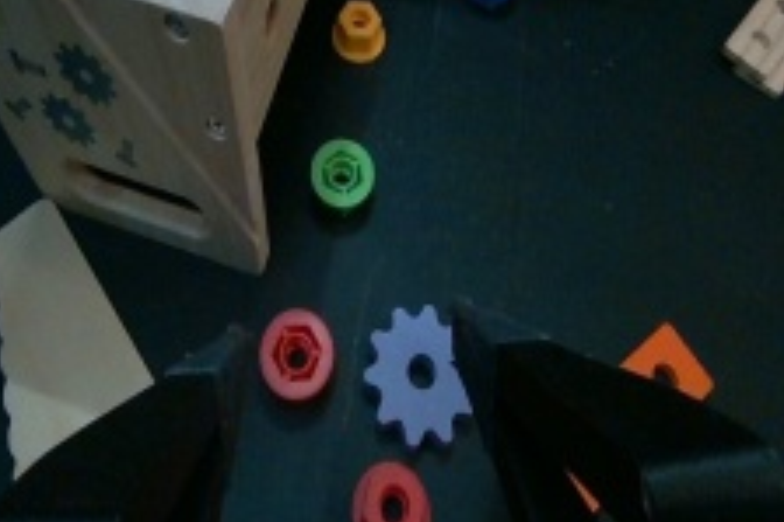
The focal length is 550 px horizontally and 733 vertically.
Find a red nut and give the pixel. (393,516)
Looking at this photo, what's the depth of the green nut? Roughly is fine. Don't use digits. Eleven inches
